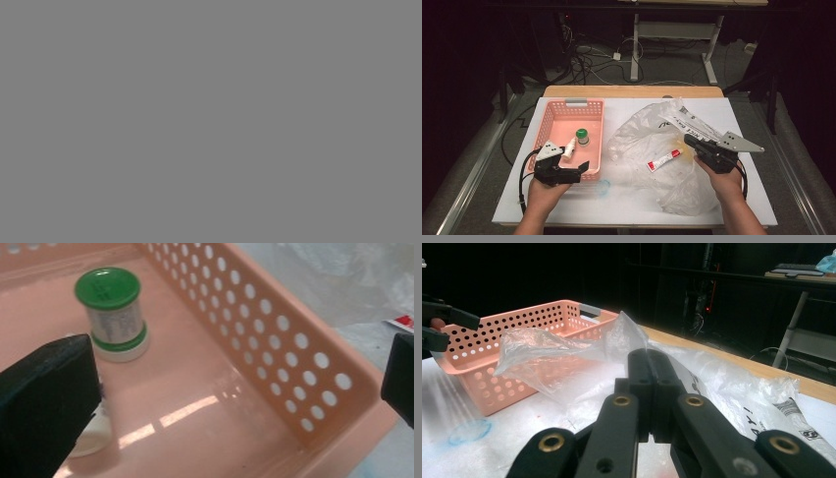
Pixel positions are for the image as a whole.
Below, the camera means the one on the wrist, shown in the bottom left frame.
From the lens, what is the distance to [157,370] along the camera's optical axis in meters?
0.213

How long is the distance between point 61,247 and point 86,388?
0.790 ft

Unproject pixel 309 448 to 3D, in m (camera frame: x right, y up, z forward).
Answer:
(0.064, -0.055, 0.175)

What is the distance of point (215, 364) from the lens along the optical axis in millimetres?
218

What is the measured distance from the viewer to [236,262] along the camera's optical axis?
171mm

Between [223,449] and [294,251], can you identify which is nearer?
[223,449]

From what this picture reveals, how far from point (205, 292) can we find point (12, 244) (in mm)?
170

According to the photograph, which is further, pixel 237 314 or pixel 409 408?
pixel 237 314

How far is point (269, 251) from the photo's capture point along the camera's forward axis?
316mm

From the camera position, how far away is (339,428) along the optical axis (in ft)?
0.471

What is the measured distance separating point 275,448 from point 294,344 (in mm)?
72

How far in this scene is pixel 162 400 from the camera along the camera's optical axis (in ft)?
0.651

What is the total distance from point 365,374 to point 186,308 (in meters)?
0.163

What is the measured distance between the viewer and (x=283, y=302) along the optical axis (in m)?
0.150

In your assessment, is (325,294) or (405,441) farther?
(325,294)

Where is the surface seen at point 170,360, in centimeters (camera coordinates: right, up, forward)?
(-2.7, 0.0, 21.9)

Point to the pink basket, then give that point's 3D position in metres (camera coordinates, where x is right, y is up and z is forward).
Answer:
(165, 421), at (-0.027, -0.040, 0.190)

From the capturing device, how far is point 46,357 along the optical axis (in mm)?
72
